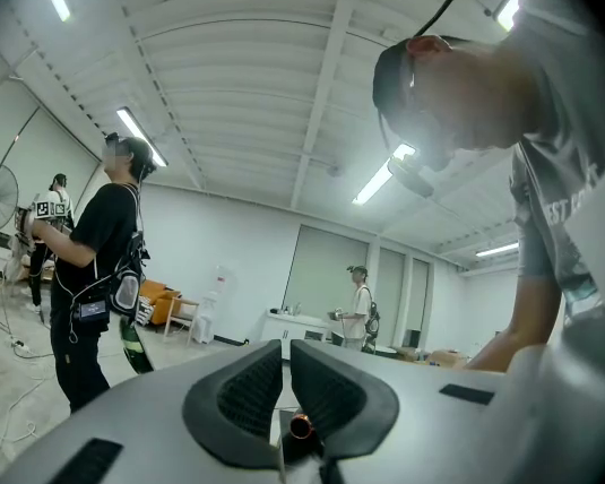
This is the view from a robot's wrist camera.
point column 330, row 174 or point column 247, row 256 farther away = point column 247, row 256
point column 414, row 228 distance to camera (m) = 3.22
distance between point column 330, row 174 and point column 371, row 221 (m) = 1.87
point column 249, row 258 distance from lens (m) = 3.00
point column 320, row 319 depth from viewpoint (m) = 3.00
